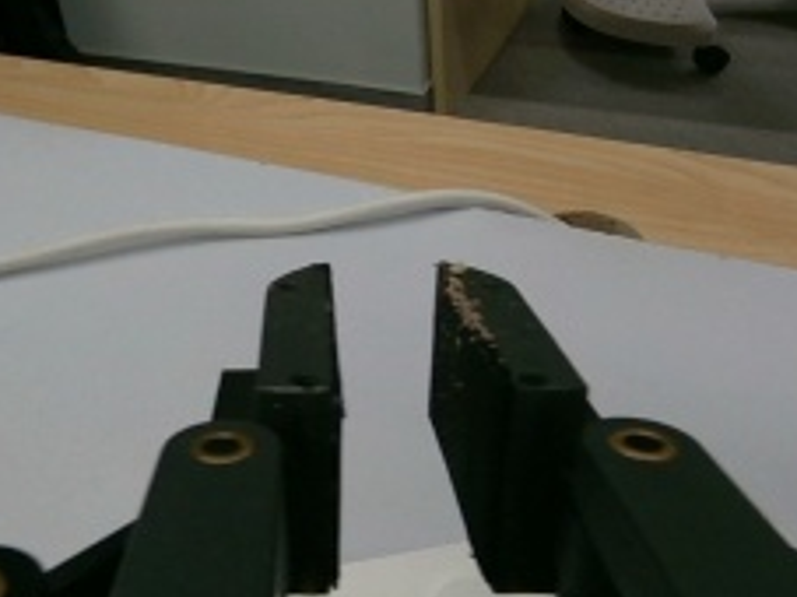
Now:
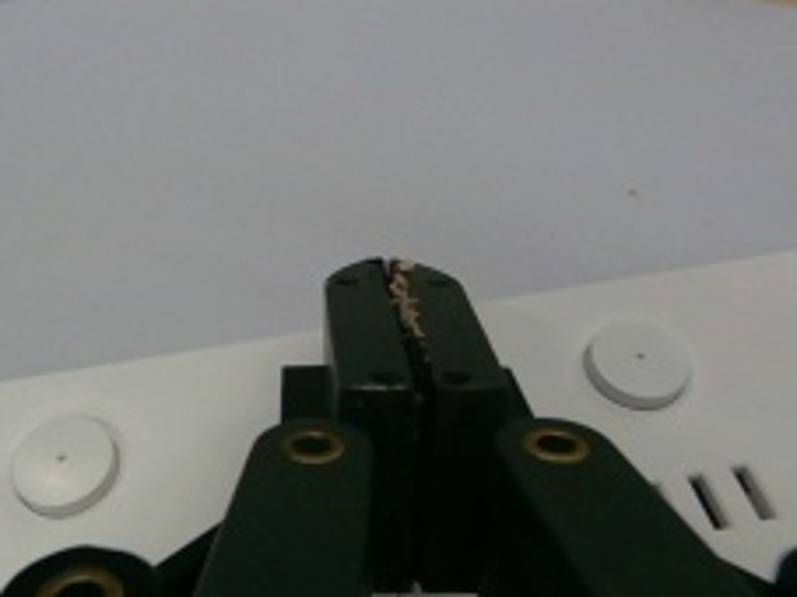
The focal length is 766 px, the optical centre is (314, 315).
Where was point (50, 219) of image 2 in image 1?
[101, 461]
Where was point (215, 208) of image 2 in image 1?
hidden
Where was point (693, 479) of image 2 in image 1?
out of view
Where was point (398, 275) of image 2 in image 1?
on the gripper
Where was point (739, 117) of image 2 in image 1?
[636, 361]
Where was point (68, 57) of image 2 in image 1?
[124, 318]
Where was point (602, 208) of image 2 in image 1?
hidden
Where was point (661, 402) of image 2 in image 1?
out of view
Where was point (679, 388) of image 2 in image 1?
out of view
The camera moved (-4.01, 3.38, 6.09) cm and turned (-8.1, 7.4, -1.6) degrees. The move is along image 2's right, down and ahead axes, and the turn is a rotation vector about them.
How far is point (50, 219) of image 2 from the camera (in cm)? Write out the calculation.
Same point in image 1: (101, 461)
Lens distortion: small
With the camera's turn undone = (101, 461) rotated by (8.1, -7.4, 1.6) degrees = (-8, 347)
Shift in y = 347 - 219 = 128 px
Pixels from centre = 347 - 315 = 32 px
Depth = (focal length * move down - pixels from centre * move ahead) / shift = (766 * 3.38 - 32 * 6.09) / 128 = (2589.08 - 194.88) / 128 = 2394.2 / 128 = 18.7 cm
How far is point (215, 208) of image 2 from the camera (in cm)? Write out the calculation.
Same point in image 1: hidden, so can't triangulate
Depth by eye ≈ 18.5 cm
